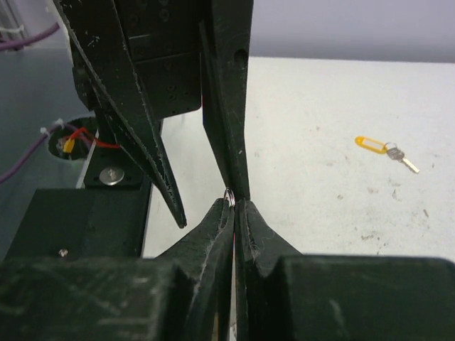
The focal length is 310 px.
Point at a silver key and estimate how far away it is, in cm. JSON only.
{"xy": [396, 154], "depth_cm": 46.4}
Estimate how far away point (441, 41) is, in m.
0.689
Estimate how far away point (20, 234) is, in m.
0.331
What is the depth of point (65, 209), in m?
0.356
